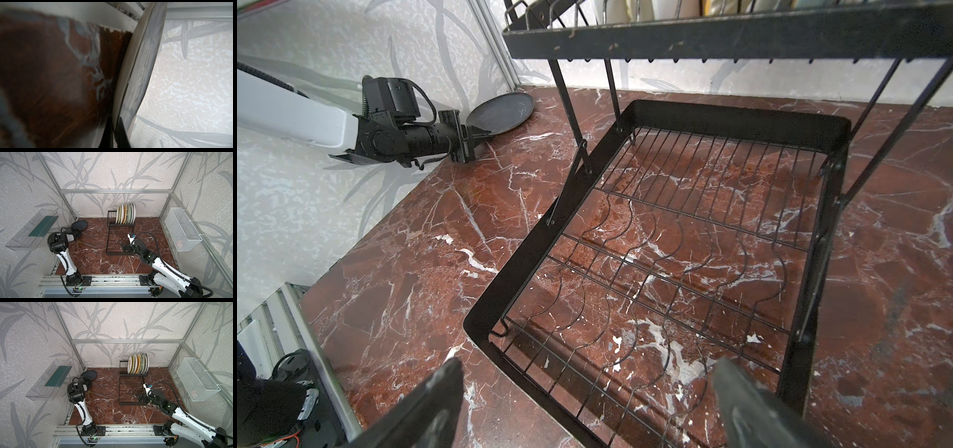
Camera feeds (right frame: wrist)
Q: How far are the gripper fingertips from the black dish rack seen at (532, 247)? Tell me briefly.
A: Something like 245 millimeters.
